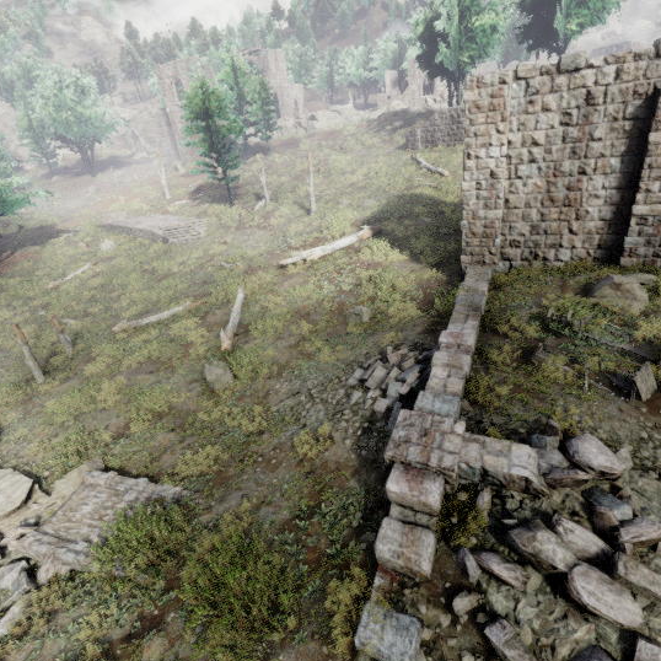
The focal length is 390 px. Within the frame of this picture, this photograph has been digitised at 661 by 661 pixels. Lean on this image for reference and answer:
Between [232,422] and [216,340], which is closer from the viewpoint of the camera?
[232,422]

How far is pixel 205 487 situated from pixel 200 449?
1438 mm

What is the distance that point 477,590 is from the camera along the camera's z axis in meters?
5.71

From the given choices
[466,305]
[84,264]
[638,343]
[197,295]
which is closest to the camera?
[638,343]

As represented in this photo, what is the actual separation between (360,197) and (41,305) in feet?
69.2

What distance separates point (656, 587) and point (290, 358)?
10508mm

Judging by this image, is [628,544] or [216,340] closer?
[628,544]

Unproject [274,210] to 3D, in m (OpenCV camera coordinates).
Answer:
(-4.04, -8.76, 29.06)

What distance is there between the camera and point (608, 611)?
487cm

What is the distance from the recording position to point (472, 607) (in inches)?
218

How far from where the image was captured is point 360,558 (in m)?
6.68

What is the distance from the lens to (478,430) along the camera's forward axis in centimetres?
814

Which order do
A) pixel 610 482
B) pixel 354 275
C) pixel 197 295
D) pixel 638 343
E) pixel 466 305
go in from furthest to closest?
pixel 197 295 > pixel 354 275 > pixel 466 305 > pixel 638 343 > pixel 610 482

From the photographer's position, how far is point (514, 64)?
78879 millimetres

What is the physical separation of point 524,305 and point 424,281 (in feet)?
15.2

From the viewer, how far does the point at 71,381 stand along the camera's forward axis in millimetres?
14995

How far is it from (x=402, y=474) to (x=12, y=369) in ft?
57.9

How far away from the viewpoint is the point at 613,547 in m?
5.48

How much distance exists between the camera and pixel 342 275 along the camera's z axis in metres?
17.5

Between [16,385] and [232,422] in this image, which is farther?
[16,385]

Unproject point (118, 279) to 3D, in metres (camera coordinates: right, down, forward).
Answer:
(-12.75, -3.07, 24.34)

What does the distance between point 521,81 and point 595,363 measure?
860 cm

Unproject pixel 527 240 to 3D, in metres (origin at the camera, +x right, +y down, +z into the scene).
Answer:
(7.01, -3.20, 13.69)
